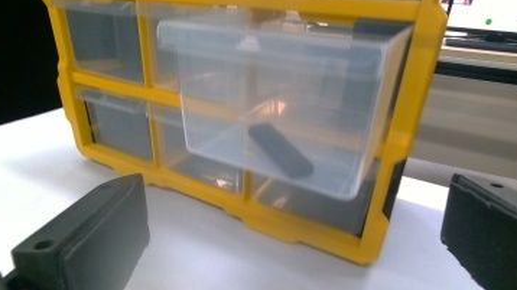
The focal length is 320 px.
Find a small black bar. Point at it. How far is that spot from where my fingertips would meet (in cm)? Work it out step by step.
Where the fingertips would meet: at (291, 182), depth: about 11.2 cm
Small black bar: at (280, 149), depth: about 17.8 cm
Ahead = object depth - fingertip depth = 17.8 - 11.2 = 6.6 cm
Right of the fingertips: about -0.1 cm
Down from the fingertips: about -1.5 cm
Total distance = sqrt(ahead^2 + right^2 + down^2) = sqrt(6.6^2 + (-0.1)^2 + (-1.5)^2) = 6.8 cm
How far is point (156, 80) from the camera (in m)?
0.319
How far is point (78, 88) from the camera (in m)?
0.373
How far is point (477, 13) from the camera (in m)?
1.313
